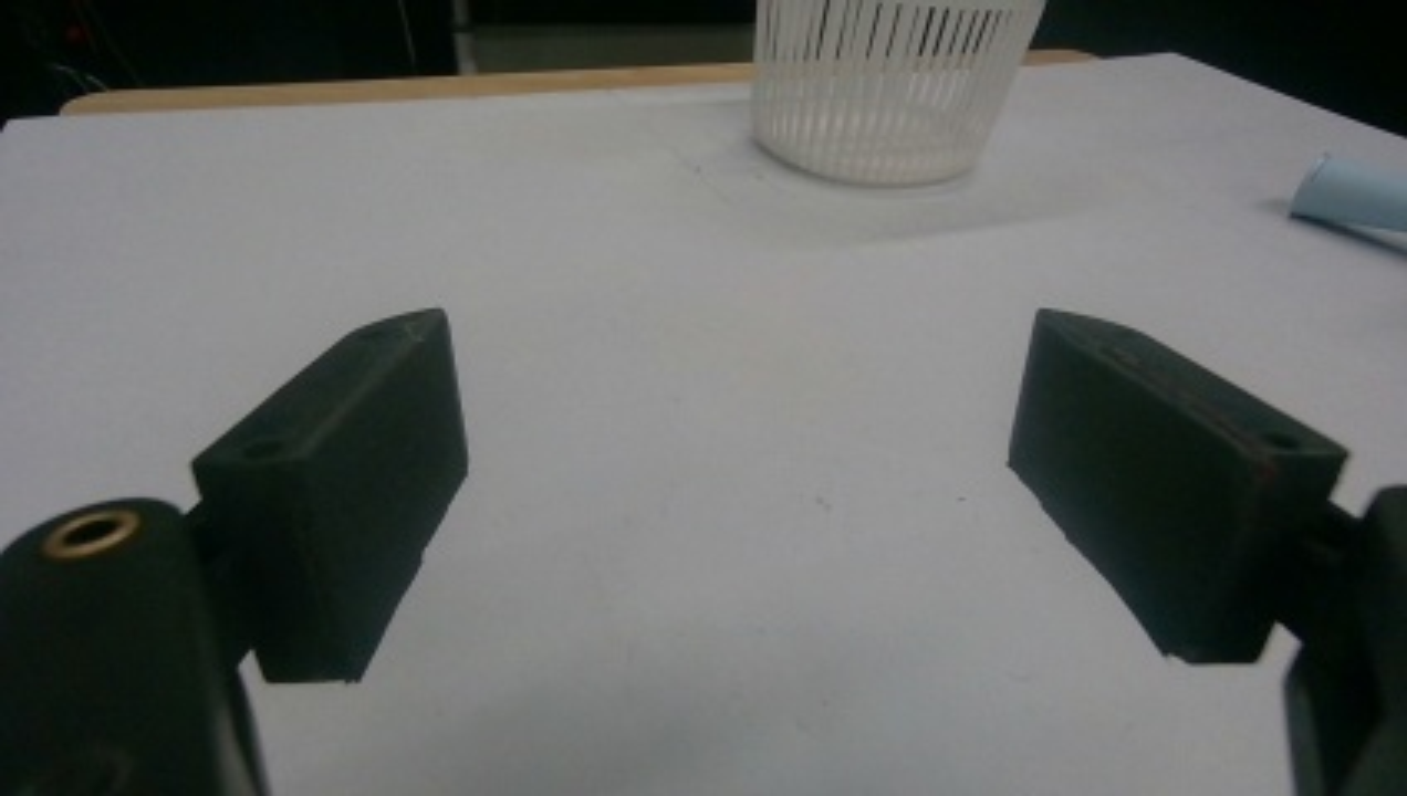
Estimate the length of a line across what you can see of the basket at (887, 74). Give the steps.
True size ≈ 11.7 cm
Edge pixels: (754, 92), (1003, 92)
Apparent size = 1003 − 754 = 249 px
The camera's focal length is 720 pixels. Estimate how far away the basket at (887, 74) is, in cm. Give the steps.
Distance from the camera = focal length × true size / apparent size = 720 × 11.7 / 249 = 33.8 cm
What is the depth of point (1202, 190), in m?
0.392
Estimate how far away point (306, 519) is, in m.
0.065
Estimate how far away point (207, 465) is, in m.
0.063
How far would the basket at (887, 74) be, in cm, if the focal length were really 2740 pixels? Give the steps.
Distance from the camera = focal length × true size / apparent size = 2740 × 11.7 / 249 = 128.7 cm
